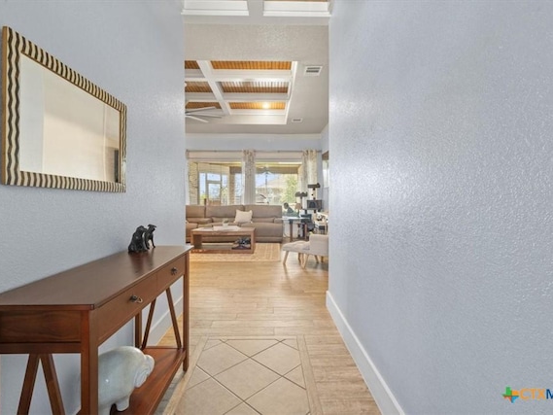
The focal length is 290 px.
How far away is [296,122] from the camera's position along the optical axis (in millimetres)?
6711

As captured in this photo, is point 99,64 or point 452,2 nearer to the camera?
point 452,2

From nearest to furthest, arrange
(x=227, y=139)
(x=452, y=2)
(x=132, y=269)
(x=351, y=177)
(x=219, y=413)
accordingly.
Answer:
(x=452, y=2), (x=132, y=269), (x=219, y=413), (x=351, y=177), (x=227, y=139)

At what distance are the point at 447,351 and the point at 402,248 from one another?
451mm

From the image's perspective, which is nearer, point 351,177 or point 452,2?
point 452,2

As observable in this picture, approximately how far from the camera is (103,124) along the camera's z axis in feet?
5.09

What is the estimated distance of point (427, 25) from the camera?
1127 millimetres

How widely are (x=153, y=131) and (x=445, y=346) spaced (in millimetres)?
2247

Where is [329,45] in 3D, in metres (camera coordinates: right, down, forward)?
(0.53, -1.62, 2.87)

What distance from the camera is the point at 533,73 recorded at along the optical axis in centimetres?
68

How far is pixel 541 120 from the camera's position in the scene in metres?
0.66

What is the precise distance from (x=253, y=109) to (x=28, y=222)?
5850 mm

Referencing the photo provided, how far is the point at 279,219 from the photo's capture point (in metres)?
7.50

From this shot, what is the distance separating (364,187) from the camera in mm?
1855

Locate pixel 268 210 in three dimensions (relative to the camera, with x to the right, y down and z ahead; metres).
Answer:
(-0.21, 0.08, 7.65)

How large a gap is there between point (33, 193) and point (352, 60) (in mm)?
2054

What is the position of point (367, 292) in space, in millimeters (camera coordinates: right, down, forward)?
(569, 526, 1799)

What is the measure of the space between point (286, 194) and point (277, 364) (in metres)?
6.66

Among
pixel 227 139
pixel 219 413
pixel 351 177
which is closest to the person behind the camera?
pixel 219 413

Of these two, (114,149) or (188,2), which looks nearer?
(114,149)

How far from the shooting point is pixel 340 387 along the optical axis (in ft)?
5.67

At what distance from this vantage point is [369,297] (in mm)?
1764

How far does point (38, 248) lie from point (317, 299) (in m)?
2.59
